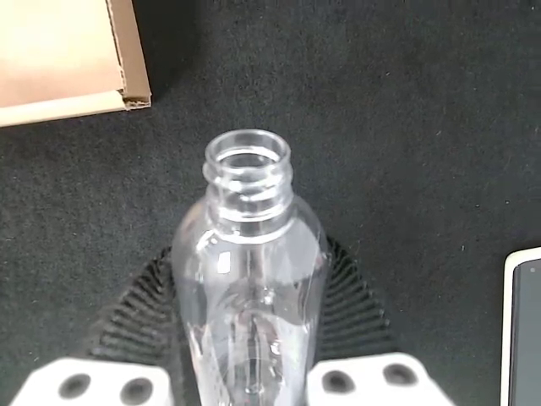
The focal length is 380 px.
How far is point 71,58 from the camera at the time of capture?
18.9cm

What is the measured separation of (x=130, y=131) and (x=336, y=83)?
0.364 ft

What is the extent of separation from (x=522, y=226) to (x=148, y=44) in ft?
0.775

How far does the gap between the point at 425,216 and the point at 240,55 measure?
13.9cm

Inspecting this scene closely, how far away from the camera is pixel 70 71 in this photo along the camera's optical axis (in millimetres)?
191

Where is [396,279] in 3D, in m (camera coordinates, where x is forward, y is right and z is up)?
(0.236, 0.080, -0.049)

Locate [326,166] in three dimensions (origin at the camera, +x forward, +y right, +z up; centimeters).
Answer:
(21.4, 3.4, 1.8)

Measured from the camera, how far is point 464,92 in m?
0.208

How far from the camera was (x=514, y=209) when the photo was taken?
229 millimetres

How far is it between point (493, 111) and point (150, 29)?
18.6 centimetres

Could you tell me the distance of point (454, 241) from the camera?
23.2 cm

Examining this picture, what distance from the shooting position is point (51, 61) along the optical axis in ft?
0.620

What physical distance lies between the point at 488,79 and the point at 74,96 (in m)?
0.217

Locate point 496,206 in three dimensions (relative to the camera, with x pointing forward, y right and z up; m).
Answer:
(0.228, 0.136, -0.005)

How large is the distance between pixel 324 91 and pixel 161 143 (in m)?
0.090

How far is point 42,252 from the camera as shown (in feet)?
0.714

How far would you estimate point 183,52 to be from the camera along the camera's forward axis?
0.194 m

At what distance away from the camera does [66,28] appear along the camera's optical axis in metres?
0.186
